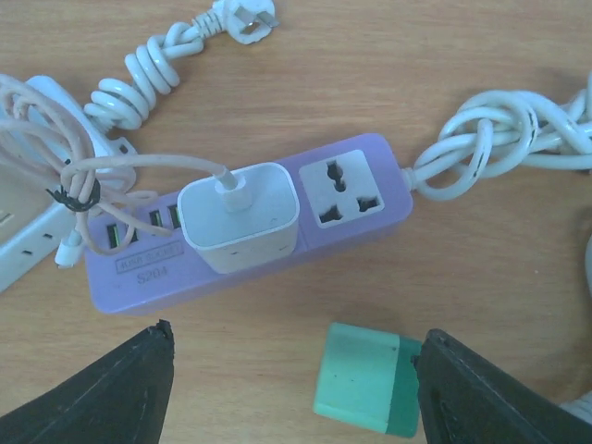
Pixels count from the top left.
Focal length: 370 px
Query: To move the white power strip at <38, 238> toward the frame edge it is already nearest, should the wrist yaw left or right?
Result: right
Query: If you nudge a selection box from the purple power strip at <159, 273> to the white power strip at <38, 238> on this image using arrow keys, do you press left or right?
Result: left
